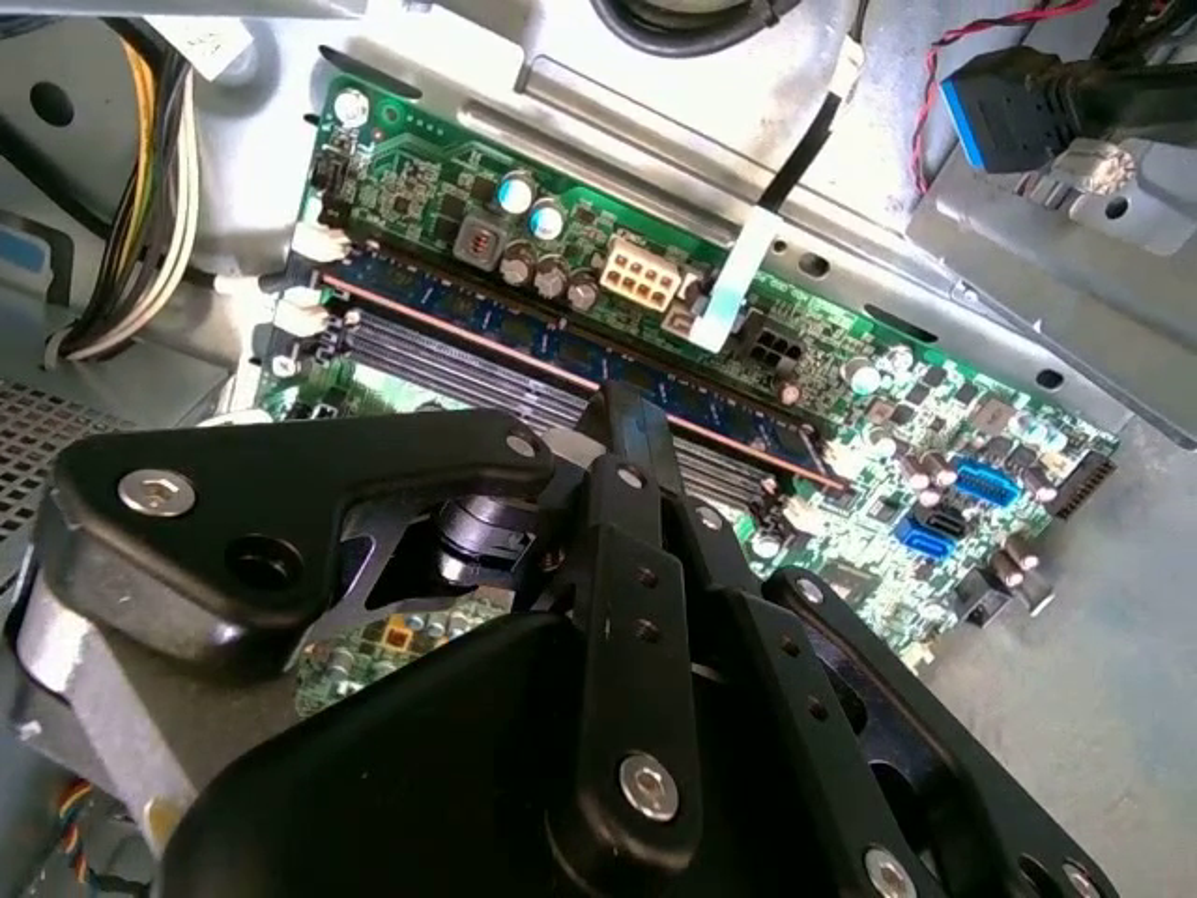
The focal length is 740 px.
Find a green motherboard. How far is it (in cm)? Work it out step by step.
Location: (949, 466)
Endpoints: (306, 189), (1033, 560)
Apparent span = √((1033 - 306)² + (560 - 189)²) = 816 px
True span ≈ 23.7 cm
Depth = focal length · true span / apparent span = 740 · 23.7 / 816 = 21.5 cm
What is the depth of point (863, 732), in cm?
10.1
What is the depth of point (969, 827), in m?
0.082
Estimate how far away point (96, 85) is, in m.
0.181
